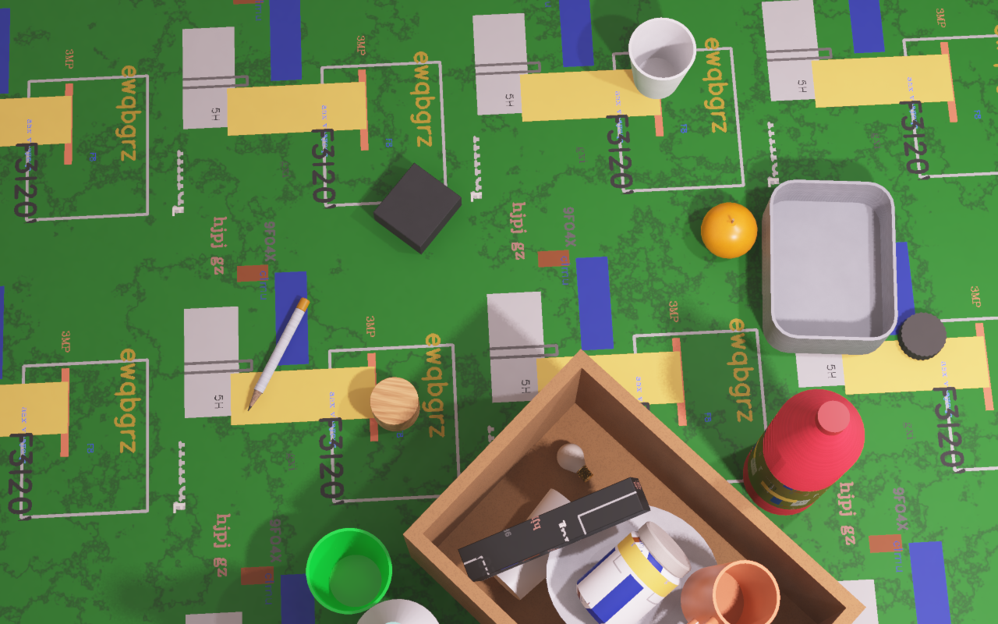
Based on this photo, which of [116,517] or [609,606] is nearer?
[609,606]

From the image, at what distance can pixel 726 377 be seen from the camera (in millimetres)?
2006

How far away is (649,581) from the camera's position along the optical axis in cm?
175.9

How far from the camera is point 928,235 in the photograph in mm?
2049

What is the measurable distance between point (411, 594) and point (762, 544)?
1.258 feet

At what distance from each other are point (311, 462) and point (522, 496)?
23.4cm

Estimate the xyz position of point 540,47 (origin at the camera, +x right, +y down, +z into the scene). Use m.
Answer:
(0.049, -0.309, 2.110)

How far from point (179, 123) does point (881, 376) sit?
0.847 m

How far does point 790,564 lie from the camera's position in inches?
71.12

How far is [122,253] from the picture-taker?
6.704ft

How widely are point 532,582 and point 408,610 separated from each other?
241 millimetres

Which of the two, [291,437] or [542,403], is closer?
[542,403]

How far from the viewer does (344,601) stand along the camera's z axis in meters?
1.937

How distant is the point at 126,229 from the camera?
6.728 ft

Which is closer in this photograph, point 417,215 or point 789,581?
point 789,581

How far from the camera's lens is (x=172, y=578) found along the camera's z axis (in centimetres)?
194.7

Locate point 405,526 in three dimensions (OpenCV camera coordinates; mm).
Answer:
(-101, 233, 1962)
